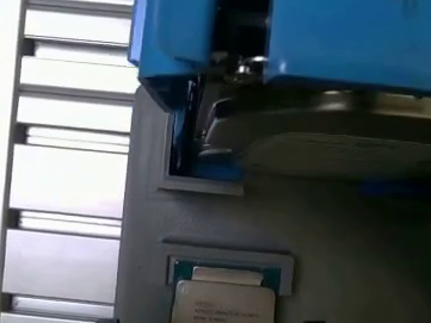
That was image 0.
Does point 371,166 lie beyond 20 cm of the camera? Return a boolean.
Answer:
False
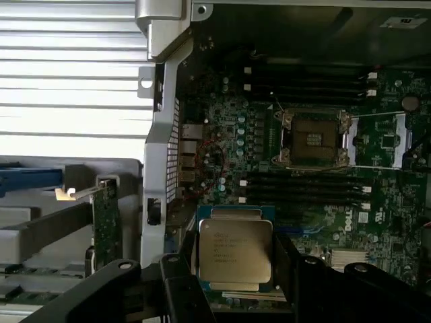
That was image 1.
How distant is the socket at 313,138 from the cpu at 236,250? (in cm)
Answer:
23.8 cm.
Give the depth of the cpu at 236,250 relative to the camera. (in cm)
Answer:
13.4 cm.
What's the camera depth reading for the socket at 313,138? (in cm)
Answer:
33.0 cm.
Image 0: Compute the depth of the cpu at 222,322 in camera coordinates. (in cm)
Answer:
19.1 cm.
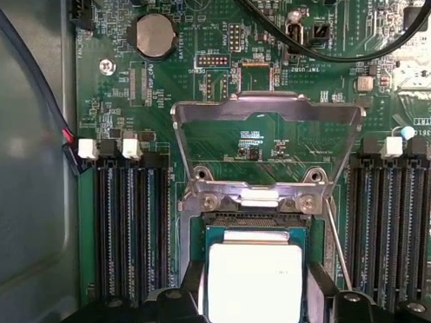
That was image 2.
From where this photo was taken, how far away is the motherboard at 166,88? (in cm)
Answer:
17.1 cm.
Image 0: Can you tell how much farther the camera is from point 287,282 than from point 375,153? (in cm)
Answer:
8.9 cm.
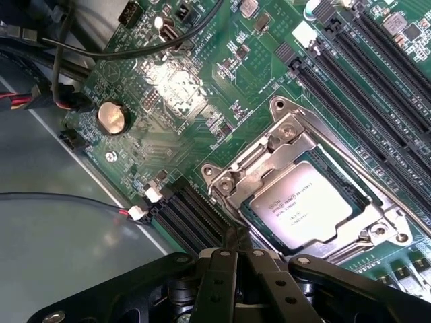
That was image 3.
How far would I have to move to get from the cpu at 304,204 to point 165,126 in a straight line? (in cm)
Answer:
9.3 cm.
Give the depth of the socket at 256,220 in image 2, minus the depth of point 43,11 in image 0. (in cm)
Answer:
-5.3 cm.
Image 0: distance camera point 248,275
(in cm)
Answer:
19.5 cm.
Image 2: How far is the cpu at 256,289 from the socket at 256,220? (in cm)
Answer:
3.4 cm.
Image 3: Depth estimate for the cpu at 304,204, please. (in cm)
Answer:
14.1 cm.
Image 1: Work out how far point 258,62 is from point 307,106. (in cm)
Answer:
8.2 cm.
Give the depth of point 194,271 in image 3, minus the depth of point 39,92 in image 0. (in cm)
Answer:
-10.9 cm.
